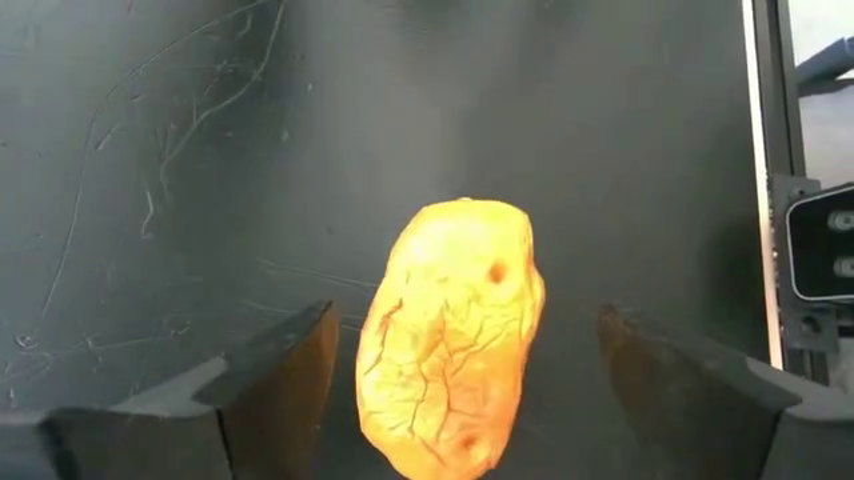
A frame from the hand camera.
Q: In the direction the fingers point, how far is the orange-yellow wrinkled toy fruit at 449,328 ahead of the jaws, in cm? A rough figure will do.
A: 1 cm
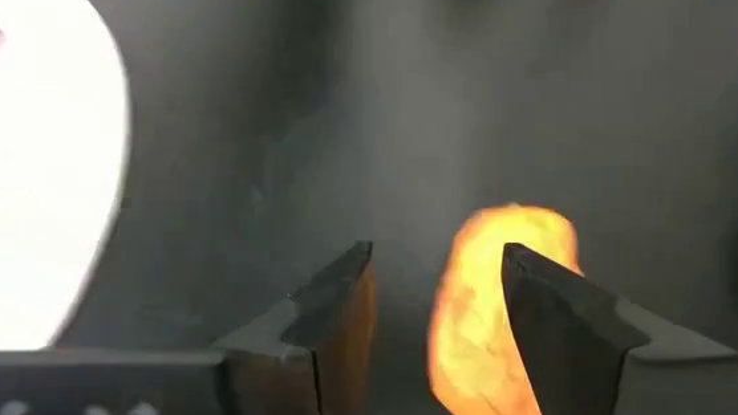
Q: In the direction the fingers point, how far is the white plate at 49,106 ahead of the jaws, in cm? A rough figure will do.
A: 13 cm
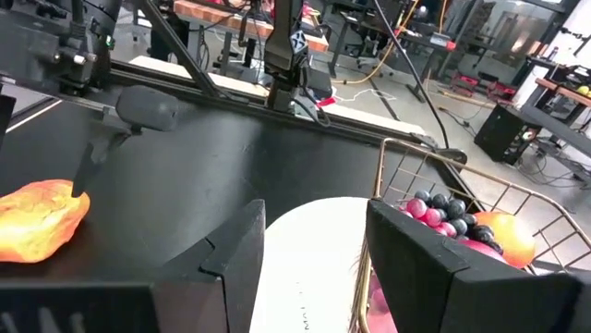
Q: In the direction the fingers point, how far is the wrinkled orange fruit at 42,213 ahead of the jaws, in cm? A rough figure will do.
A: 13 cm
